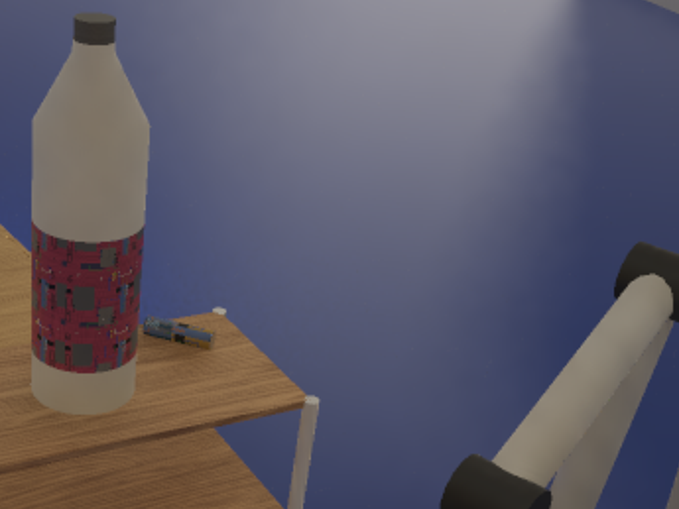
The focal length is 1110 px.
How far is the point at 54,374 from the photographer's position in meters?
0.86

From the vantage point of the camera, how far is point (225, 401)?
92.6 cm

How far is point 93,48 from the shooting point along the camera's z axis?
0.78 meters

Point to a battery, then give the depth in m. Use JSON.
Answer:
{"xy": [180, 333], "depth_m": 0.994}

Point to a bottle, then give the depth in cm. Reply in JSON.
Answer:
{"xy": [87, 226], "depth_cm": 80.7}

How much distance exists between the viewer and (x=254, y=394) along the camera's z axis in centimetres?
94.4
